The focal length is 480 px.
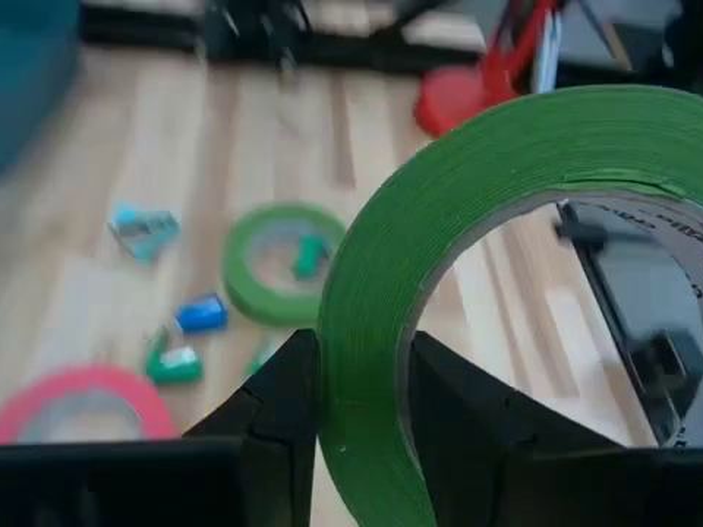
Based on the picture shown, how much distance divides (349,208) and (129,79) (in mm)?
308

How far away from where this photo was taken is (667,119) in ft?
0.316

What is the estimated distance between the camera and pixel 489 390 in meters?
0.076

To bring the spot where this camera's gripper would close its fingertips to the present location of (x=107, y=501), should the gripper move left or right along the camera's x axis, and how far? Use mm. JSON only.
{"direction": "left", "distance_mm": 23}

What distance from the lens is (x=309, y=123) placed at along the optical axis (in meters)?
0.554

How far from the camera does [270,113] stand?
0.553m

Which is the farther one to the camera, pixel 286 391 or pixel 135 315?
pixel 135 315

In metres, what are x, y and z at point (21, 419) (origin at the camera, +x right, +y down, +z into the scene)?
(-0.212, 0.100, 0.289)

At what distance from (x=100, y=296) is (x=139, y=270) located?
0.038 m

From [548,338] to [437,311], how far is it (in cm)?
10.4

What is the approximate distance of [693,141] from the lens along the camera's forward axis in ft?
0.318

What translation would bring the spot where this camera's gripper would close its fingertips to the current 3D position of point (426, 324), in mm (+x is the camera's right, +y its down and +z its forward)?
(62, 33, 312)

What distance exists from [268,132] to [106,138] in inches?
6.74

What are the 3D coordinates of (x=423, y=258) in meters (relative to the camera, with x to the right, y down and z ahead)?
(0.015, -0.001, 0.098)

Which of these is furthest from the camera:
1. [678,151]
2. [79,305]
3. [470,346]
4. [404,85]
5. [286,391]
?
[404,85]

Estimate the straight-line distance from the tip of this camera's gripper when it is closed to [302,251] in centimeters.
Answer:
31.9

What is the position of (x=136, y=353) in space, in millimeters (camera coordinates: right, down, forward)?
(-165, 69, 354)

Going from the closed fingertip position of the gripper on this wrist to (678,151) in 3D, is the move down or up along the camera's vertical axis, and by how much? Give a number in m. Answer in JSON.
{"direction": "up", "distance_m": 0.042}

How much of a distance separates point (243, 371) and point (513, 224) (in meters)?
0.324

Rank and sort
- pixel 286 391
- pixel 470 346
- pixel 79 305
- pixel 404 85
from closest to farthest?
1. pixel 286 391
2. pixel 79 305
3. pixel 470 346
4. pixel 404 85

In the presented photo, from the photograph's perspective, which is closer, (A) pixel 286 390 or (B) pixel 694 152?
(A) pixel 286 390

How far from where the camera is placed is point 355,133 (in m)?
0.559

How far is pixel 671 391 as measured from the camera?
0.387 metres

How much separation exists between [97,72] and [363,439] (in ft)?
1.947

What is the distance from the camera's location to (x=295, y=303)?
1.247ft

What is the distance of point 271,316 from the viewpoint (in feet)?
1.234

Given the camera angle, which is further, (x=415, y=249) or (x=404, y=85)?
(x=404, y=85)
